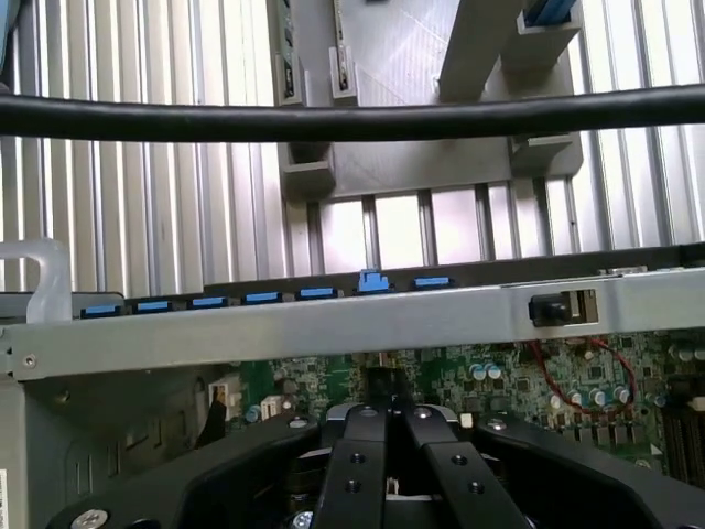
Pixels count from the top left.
Let me know the depth of the case wall at (x=332, y=320). Answer in centimeters. Round it. Return JSON. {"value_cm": 13}
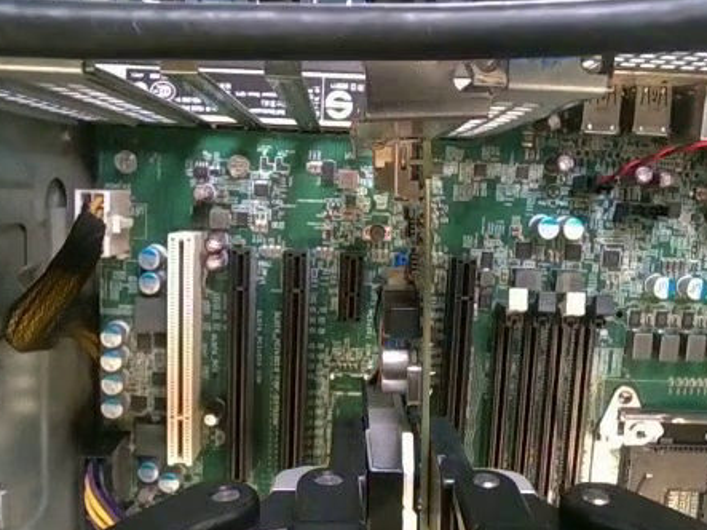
Let me know the depth of the gpu at (x=388, y=505). Answer in centimeters. Round it. Return JSON. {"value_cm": 12}
